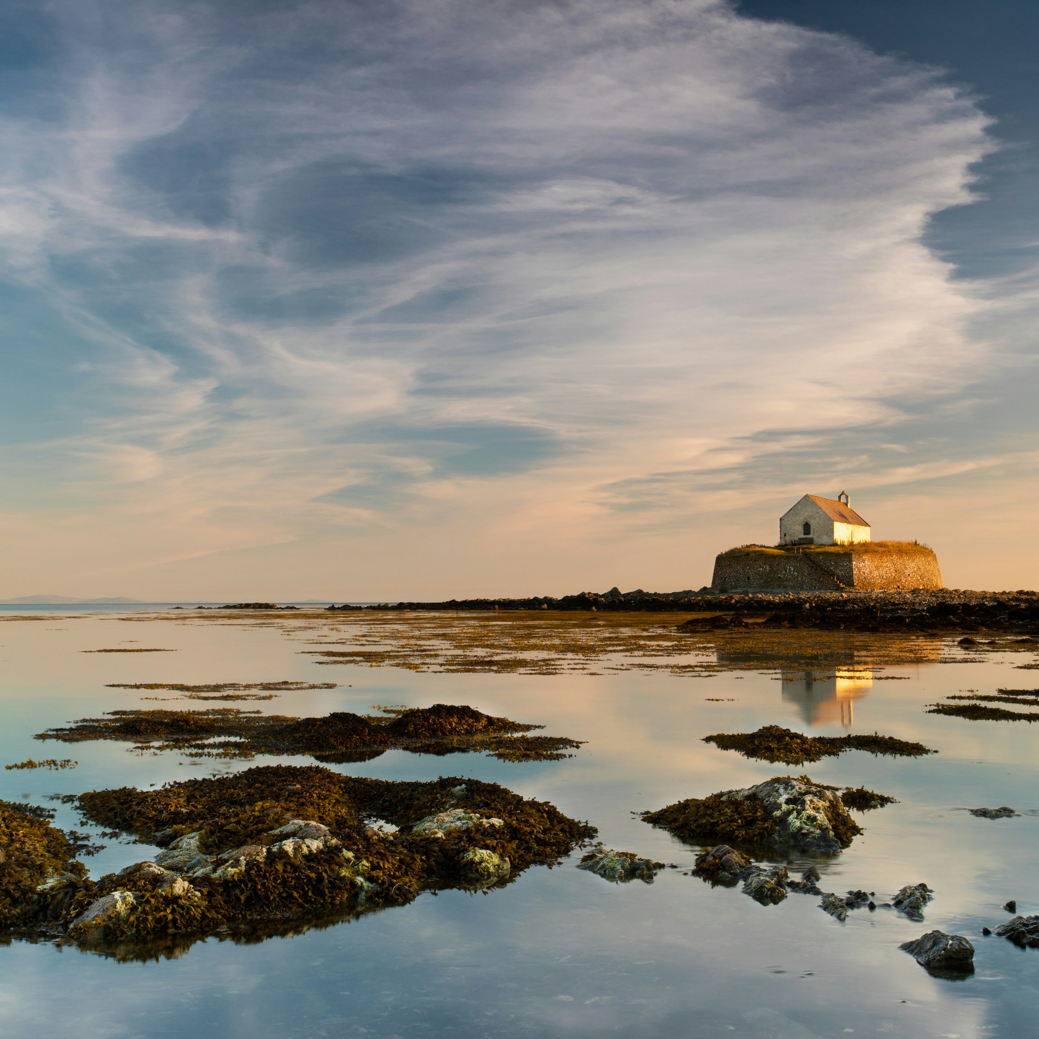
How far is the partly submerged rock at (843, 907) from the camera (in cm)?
643.0
